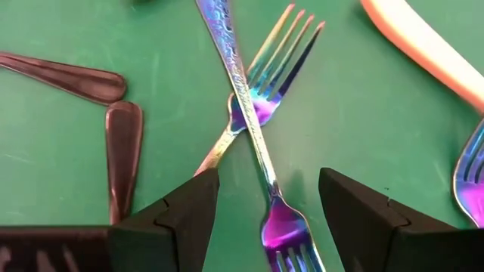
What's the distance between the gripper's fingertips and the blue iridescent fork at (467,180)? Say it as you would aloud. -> twelve centimetres
